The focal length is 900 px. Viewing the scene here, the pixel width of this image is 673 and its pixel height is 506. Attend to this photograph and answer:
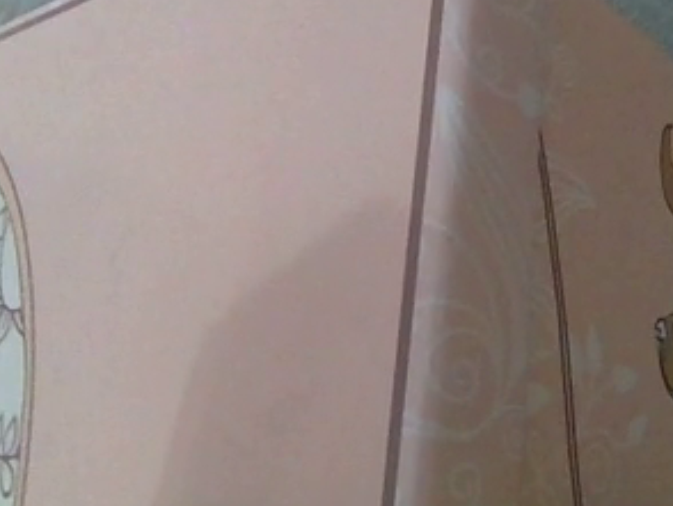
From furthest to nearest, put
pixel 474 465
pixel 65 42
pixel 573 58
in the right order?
pixel 65 42 > pixel 573 58 > pixel 474 465

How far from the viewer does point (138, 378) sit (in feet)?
0.347

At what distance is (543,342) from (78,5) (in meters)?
0.088

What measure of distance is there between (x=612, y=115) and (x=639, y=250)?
0.017 m

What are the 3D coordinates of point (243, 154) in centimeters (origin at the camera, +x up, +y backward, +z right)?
(1.1, -10.0, -1.0)

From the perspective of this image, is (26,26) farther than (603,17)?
Yes

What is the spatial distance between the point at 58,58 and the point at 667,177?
90mm

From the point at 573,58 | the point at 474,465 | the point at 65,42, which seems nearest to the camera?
the point at 474,465

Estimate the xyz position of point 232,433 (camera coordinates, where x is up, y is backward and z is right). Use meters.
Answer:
(-0.018, -0.091, -0.010)

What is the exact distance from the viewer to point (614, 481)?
0.099 metres

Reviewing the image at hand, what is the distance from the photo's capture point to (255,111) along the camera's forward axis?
0.100 metres

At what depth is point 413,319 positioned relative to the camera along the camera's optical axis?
7.8 centimetres

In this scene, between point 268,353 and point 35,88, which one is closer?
point 268,353

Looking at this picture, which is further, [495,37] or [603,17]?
[603,17]

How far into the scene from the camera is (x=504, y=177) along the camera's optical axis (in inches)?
3.29

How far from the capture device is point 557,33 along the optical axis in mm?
96

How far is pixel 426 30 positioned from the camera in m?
0.084

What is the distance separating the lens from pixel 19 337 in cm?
12.9

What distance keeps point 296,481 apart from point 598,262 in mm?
42

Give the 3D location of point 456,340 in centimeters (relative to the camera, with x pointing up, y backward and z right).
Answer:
(-0.8, -7.8, 1.1)

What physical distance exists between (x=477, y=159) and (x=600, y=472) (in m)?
0.040

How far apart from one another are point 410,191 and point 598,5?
0.138 ft

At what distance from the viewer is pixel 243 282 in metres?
0.095
